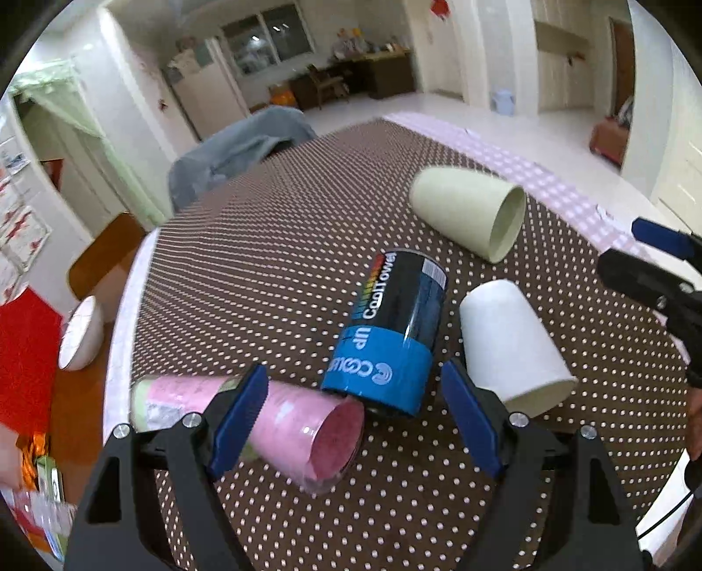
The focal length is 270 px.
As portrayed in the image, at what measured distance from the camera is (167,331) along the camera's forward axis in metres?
0.29

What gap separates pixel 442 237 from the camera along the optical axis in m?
0.27

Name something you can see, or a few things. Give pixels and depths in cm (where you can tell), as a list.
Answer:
- white cup (509,347): 13.3 cm
- brown dotted tablecloth (272,246): 32.9 cm
- pink cup (299,422): 13.3 cm
- pale green cup (470,211): 19.0 cm
- white bowl (81,334)

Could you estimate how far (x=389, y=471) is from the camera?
0.15 m

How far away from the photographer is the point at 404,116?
20.50 inches

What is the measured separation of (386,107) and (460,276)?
11.178 ft

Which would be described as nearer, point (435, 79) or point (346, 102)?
point (435, 79)

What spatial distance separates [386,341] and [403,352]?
12mm

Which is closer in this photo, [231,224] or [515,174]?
[515,174]

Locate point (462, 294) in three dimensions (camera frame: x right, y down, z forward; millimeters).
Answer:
(95, -1, 221)

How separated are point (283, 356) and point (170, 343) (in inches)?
6.78

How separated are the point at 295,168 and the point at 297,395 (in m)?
0.44

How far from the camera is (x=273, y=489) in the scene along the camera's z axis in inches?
6.27

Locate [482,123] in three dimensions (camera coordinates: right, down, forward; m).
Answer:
(1.246, -1.645, 1.988)

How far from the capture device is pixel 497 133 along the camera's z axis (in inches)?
71.67

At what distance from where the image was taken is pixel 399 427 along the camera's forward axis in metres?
0.17

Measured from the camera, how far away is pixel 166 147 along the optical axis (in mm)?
1465

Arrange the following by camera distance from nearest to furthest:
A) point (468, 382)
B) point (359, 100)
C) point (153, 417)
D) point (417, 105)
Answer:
point (468, 382), point (153, 417), point (417, 105), point (359, 100)
